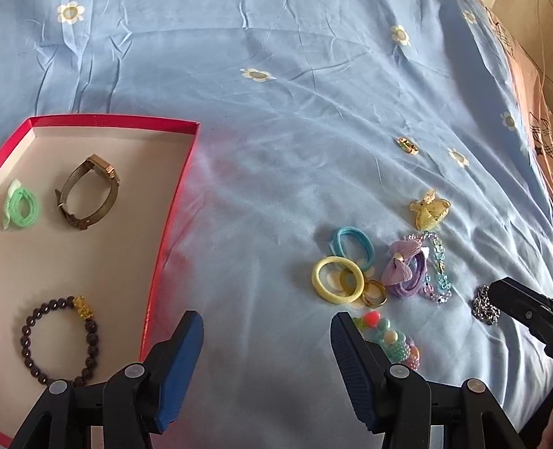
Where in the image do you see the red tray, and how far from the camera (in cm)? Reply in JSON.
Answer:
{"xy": [122, 244], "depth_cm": 17.8}

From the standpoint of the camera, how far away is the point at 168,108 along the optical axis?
10.53 inches

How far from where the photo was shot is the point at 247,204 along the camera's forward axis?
0.223 meters

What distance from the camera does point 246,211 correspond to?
220 millimetres

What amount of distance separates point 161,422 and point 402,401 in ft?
0.219

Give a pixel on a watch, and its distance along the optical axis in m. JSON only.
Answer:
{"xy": [89, 193], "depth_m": 0.196}

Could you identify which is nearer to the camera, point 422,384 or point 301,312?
point 422,384

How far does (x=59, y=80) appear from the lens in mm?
275

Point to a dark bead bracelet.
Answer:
(60, 348)

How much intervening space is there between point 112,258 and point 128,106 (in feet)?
0.631

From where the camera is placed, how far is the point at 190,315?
10.5 centimetres

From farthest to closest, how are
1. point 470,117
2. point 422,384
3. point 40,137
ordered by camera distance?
point 470,117
point 40,137
point 422,384

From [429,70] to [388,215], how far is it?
438mm

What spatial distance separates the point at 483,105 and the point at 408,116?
0.907 ft

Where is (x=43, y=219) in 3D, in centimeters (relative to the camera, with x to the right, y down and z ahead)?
(-19.2, -0.9, 17.0)

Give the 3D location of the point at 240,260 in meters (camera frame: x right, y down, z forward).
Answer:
(-0.025, 0.025, 0.191)

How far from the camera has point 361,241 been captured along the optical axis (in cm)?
22.3

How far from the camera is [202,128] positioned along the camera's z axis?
10.34 inches

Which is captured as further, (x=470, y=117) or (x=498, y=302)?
(x=470, y=117)

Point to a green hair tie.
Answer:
(21, 208)

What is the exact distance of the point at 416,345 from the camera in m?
0.169
